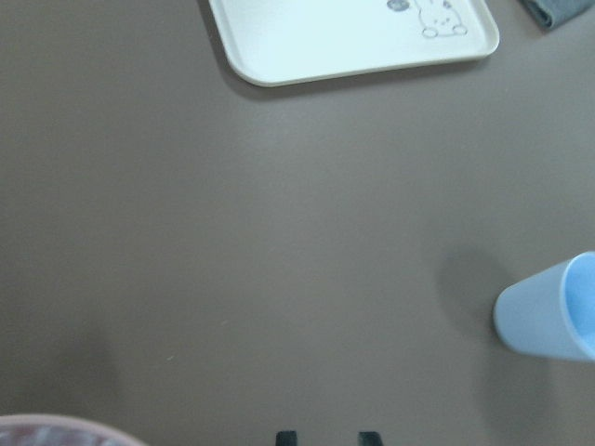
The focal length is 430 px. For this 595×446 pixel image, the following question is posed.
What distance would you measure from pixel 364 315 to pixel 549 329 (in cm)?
13.5

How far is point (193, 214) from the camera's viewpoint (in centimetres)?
33.0

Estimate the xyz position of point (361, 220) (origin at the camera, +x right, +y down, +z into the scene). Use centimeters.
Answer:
(5.4, -0.4, 36.8)

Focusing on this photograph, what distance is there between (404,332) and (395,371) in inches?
1.24

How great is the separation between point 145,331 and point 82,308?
0.145 ft

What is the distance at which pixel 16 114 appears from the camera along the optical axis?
315 millimetres

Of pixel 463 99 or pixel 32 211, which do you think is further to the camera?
pixel 463 99

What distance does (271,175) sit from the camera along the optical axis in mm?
358

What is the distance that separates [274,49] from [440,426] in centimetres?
34.8

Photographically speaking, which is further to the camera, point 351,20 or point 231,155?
point 351,20

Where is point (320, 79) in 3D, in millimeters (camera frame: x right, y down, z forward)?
(20, -134, 396)

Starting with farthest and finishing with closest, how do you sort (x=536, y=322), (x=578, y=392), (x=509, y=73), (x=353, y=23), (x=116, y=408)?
1. (x=509, y=73)
2. (x=353, y=23)
3. (x=578, y=392)
4. (x=536, y=322)
5. (x=116, y=408)

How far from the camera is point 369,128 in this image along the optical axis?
400 millimetres

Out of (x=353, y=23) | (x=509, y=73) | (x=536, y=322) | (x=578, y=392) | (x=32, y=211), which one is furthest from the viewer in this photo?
(x=509, y=73)

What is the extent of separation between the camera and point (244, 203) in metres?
0.344

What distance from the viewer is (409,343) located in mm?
346

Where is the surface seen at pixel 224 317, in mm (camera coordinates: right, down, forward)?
(-53, 66, 313)

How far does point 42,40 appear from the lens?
1.111ft

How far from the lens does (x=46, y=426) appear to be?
0.199 m

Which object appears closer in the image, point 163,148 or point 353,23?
point 163,148

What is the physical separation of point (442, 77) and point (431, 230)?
0.565 ft

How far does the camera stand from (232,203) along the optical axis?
0.341 metres

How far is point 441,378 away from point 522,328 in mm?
76
